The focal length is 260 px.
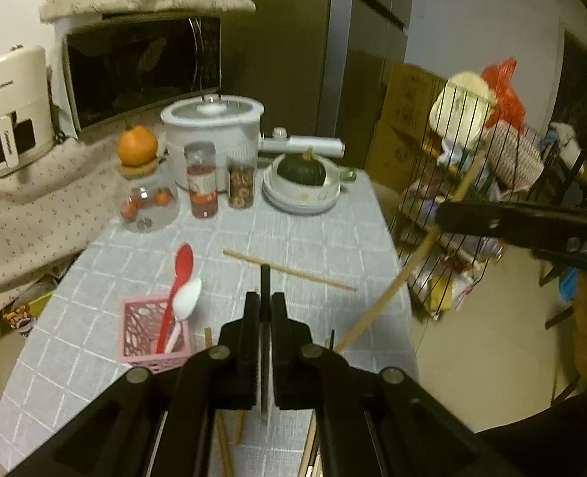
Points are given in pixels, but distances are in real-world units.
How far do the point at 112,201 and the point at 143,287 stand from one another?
1.226 ft

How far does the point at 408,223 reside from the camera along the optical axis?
0.692m

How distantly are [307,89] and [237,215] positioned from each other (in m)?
0.494

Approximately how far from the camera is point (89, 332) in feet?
0.940

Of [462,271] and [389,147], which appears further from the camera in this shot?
[389,147]

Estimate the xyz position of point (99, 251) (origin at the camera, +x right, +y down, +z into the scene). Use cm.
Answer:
(-36.6, 2.7, 40.0)

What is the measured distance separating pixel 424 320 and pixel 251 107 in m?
0.754

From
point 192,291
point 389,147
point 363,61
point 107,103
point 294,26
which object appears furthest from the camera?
point 389,147

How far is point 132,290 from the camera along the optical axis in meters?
0.359

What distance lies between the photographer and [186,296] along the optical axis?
0.236m

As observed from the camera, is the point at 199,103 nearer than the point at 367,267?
No

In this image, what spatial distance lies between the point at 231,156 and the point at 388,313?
40.3cm

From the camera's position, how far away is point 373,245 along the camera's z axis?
515 millimetres

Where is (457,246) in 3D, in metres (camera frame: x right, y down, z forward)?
(0.385, 0.019, 0.530)

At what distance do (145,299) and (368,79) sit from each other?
971 millimetres

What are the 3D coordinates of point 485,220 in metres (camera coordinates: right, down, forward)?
(0.104, -0.009, 0.114)

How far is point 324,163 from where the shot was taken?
1.906 ft

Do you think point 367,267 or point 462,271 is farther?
point 462,271

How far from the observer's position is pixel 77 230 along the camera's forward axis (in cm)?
50.7

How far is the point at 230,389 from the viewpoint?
0.065 meters

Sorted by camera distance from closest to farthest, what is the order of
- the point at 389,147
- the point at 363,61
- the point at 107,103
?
1. the point at 107,103
2. the point at 363,61
3. the point at 389,147

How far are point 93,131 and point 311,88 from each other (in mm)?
638

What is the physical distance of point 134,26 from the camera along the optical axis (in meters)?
0.365
